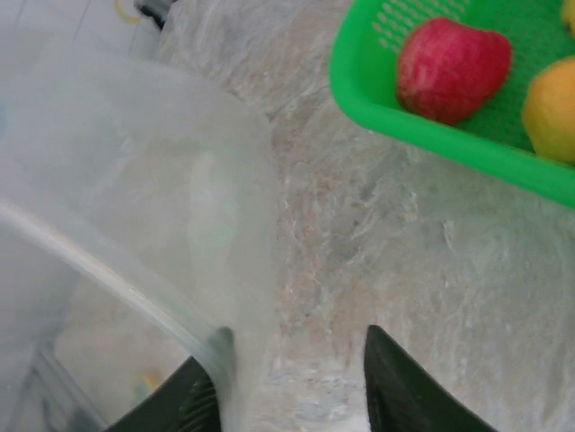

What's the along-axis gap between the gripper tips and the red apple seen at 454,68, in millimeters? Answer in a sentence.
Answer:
Counting only the direction the gripper points, the red apple seen at 454,68 is ahead of the jaw tips by 174 millimeters.
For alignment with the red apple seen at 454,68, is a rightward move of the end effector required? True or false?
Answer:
True
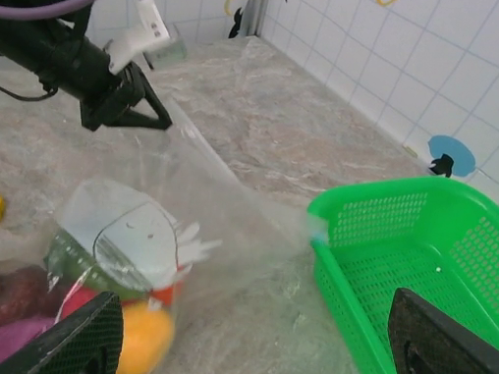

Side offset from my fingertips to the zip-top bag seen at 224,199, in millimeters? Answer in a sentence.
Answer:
To be in line with the zip-top bag seen at 224,199, the fingertips should slide 27 millimeters left.
